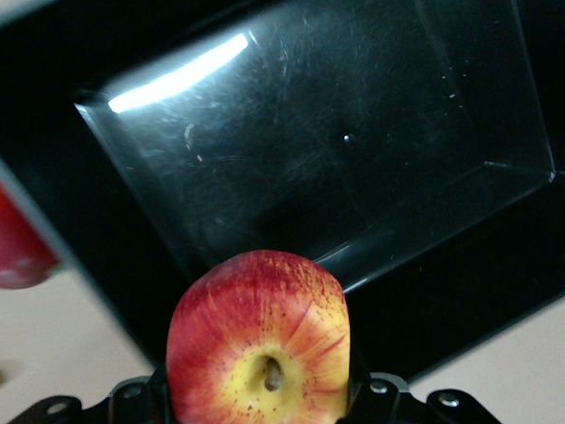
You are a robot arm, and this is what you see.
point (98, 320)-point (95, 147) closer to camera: point (95, 147)
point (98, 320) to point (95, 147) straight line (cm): 12.7
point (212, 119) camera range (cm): 24.6
